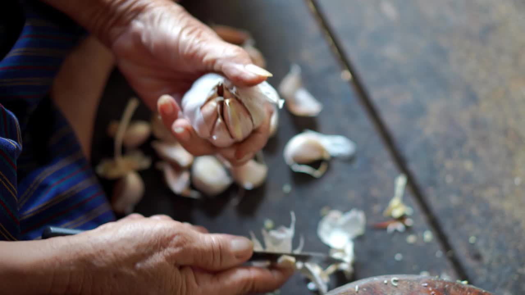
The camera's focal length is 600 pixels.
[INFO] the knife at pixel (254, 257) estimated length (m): 0.168
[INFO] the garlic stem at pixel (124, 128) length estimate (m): 0.047
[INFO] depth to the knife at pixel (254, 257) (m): 0.333
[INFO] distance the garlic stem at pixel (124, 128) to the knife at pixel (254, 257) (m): 0.139
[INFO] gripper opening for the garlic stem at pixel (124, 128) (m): 0.006
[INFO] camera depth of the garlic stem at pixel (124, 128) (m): 0.408
